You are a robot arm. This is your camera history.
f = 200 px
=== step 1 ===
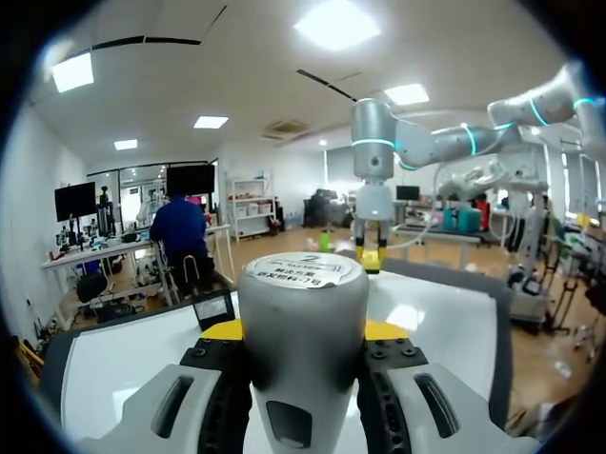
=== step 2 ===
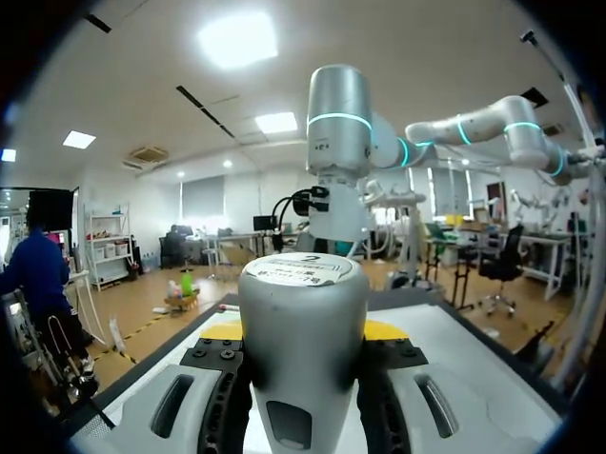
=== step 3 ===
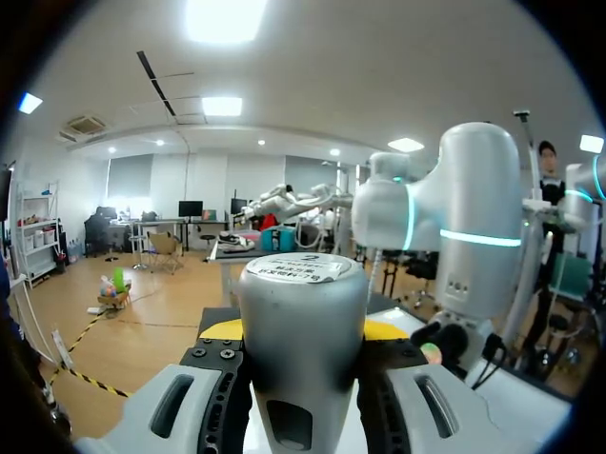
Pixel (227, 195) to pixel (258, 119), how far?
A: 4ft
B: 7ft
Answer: B: 7ft
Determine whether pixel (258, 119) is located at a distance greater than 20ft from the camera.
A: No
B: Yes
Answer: A: No
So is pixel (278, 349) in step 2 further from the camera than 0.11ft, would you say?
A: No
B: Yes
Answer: B: Yes
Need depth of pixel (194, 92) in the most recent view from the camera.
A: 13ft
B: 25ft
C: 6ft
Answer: C: 6ft
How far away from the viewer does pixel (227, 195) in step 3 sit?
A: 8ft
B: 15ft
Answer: B: 15ft
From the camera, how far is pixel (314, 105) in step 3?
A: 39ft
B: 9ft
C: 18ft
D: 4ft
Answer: B: 9ft
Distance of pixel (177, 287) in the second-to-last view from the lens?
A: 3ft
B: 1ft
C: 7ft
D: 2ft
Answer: C: 7ft
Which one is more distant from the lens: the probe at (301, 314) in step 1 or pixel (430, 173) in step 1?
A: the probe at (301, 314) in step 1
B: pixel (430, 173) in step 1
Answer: B: pixel (430, 173) in step 1
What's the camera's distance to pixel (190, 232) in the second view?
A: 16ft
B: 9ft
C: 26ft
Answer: A: 16ft
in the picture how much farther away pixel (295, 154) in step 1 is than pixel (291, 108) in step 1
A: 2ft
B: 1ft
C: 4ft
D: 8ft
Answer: D: 8ft
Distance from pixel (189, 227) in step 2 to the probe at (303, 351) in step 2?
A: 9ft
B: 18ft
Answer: B: 18ft
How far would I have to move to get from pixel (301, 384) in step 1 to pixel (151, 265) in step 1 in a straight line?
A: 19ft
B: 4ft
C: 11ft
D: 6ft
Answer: C: 11ft
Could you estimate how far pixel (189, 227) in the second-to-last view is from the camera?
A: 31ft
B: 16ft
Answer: B: 16ft
